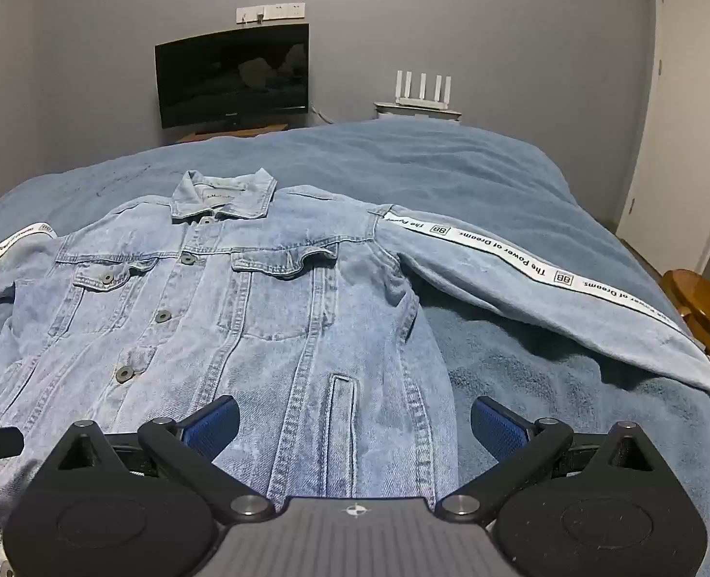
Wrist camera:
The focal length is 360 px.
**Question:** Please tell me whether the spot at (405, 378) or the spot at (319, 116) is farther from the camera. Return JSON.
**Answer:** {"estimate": "spot at (319, 116)"}

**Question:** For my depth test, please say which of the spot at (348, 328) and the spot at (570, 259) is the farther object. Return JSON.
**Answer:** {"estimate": "spot at (570, 259)"}

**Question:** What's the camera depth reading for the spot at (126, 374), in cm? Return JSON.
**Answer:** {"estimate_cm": 22.6}

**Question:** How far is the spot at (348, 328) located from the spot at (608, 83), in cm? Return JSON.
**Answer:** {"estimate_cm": 266.3}

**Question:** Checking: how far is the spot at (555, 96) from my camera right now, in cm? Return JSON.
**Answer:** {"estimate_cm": 176.7}

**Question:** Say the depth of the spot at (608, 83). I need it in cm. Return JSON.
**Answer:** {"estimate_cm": 168.2}

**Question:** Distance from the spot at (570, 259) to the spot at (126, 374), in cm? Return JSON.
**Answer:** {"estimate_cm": 47.1}

